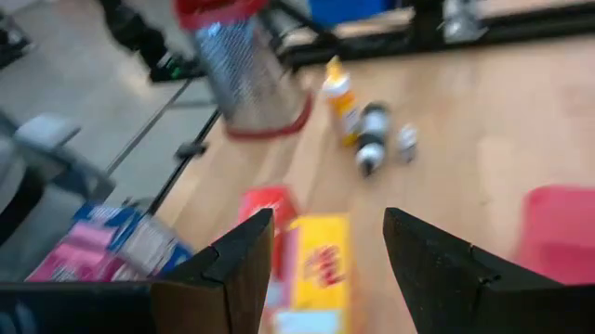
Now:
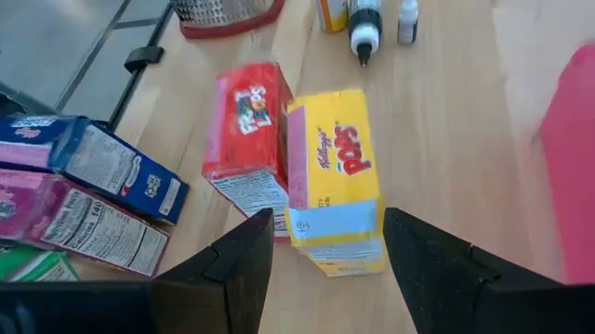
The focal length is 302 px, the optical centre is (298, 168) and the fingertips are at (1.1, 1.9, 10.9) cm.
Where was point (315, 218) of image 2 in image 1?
[294, 319]
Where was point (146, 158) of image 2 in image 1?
[179, 242]
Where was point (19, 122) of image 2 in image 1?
[94, 210]
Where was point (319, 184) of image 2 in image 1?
[303, 290]
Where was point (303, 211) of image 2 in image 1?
[285, 313]
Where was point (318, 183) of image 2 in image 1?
[302, 289]
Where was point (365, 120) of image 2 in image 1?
[343, 242]
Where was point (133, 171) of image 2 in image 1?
[167, 253]
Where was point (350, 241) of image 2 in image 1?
out of view
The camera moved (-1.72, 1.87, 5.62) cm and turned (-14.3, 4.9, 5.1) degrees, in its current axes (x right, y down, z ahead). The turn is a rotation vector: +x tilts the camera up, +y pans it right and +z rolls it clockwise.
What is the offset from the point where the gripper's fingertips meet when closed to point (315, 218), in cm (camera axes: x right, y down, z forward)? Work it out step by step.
In image 1: (294, 319)
Lens distortion: small
With the camera's turn undone = (294, 319) rotated by (14.3, -4.9, -5.1) degrees = (279, 235)
Disparity in x = 279 - 315 = -36 px
Pixels from centre = 279 - 298 = -19 px
Depth = (focal length × move right - pixels from centre × move ahead) / disparity = (302 × (-1.72) - (-19) × 5.62) / (-36) = (-519.44 - (-106.78)) / (-36) = -412.66 / (-36) = 11.5 cm
Right of the camera = (x - centre x) × depth / focal length = (315 - 298) × 11.5 / 302 = 0.6 cm
Down from the camera = (y - centre y) × depth / focal length = (218 - 168) × 11.5 / 302 = 1.9 cm
From the fingertips = (right, down, depth) - fingertips = (0.6, 1.9, 11.5) - (1.1, 1.9, 10.9) = (-0.5, 0.0, 0.6) cm
Between the fingers? yes
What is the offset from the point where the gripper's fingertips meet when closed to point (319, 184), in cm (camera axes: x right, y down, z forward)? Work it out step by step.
In image 1: (303, 290)
Lens distortion: small
With the camera's turn undone = (303, 290) rotated by (14.3, -4.9, -5.1) degrees = (284, 209)
Disparity in x = 284 - 319 = -35 px
Pixels from centre = 284 - 298 = -14 px
Depth = (focal length × move right - pixels from centre × move ahead) / disparity = (302 × (-1.72) - (-14) × 5.62) / (-35) = (-519.44 - (-78.68)) / (-35) = -440.76 / (-35) = 12.6 cm
Right of the camera = (x - centre x) × depth / focal length = (319 - 298) × 12.6 / 302 = 0.9 cm
Down from the camera = (y - centre y) × depth / focal length = (184 - 168) × 12.6 / 302 = 0.7 cm
From the fingertips = (right, down, depth) - fingertips = (0.9, 0.7, 12.6) - (1.1, 1.9, 10.9) = (-0.2, -1.2, 1.7) cm
Between the fingers? no
